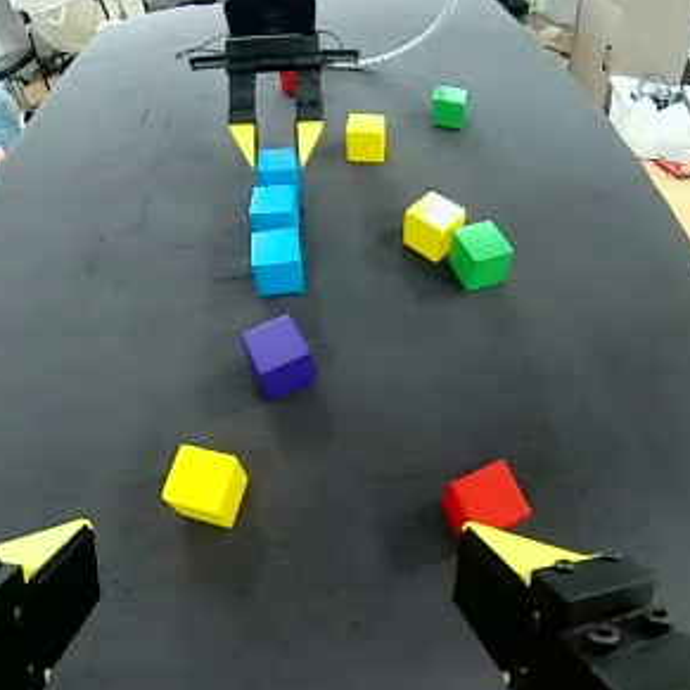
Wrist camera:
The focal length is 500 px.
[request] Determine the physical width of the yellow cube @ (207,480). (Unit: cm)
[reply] 3.6 cm
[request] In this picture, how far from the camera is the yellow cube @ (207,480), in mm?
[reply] 231 mm
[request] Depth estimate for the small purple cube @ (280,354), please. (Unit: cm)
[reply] 26.5 cm
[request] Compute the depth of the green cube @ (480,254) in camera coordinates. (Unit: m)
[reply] 0.285 m
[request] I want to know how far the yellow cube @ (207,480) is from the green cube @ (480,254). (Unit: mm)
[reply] 206 mm
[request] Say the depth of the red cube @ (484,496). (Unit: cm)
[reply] 20.8 cm
